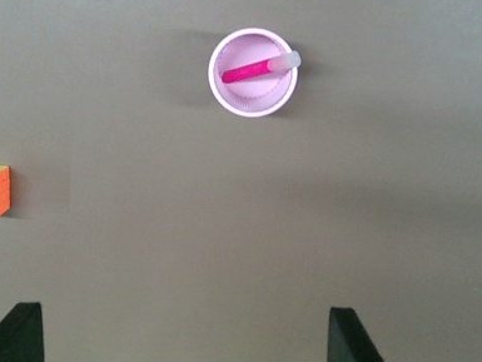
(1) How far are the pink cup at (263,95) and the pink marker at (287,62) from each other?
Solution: 10.9 cm
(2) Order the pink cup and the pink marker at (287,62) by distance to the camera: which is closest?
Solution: the pink marker
